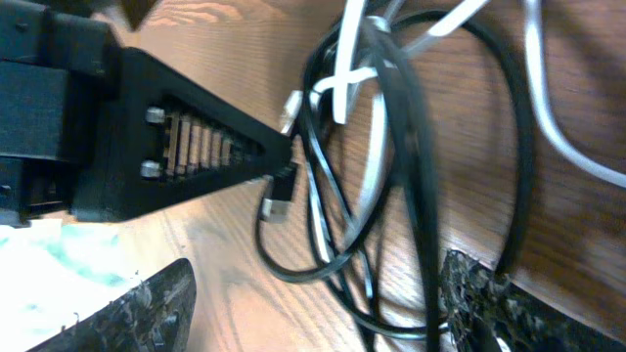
**Report the depth value at the spot at (530, 24). I need it in inches. No need to be exact. Digits only.**
4

**Report the depth value at the spot at (240, 169). I need it in inches. No need to be exact. Digits only.**
5

**Report the depth value at the spot at (22, 246). I need it in inches. No need to be exact. Digits only.**
28

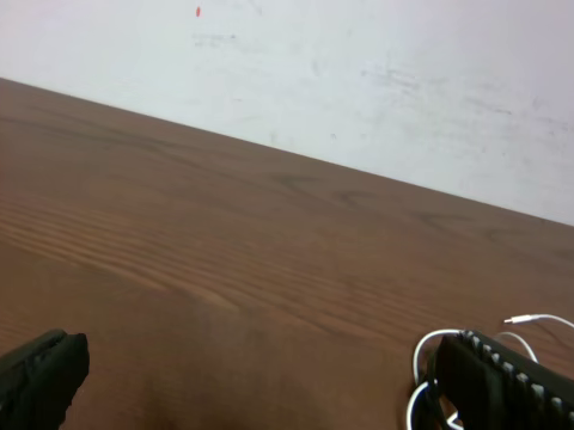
**Report the depth value at the spot at (313, 325). I need it in inches. No need to be exact. Digits only.**
13

**Report the depth value at the spot at (548, 308). I need it in inches. No need to be exact. Digits only.**
17

**Report the depth value at the spot at (173, 219). I need it in inches. No need to be exact. Digits only.**
16

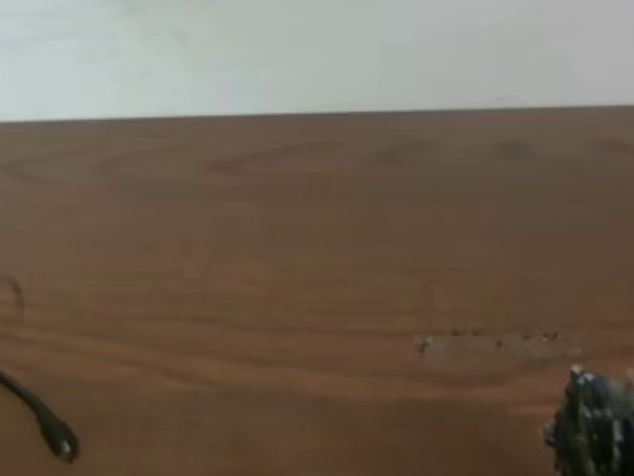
**Report the depth value at the spot at (238, 80). I need it in inches. No need to be exact. Digits only.**
23

**Report the depth value at the spot at (592, 19). I need it in inches. No need to be exact. Digits only.**
22

**Report the depth value at the spot at (165, 77). I need it in inches. No need to be exact. Digits only.**
24

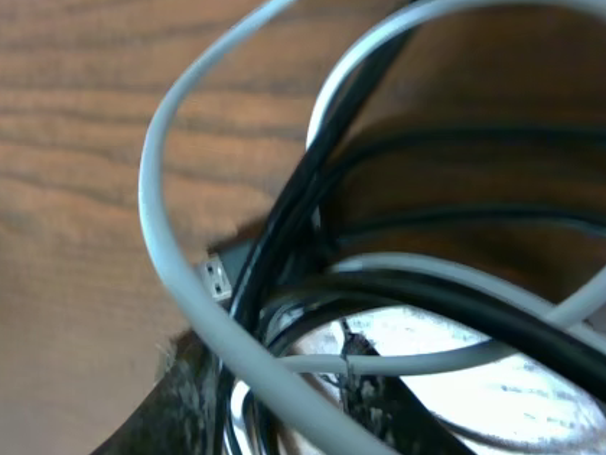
**Report the depth value at the spot at (191, 176). I need it in inches. No need to be exact. Digits only.**
5

**Report the depth value at the spot at (458, 395). I need it in inches. No need to be exact. Digits only.**
5

**Report the depth value at the spot at (137, 100). I need it in inches. No need to be exact. Digits only.**
5

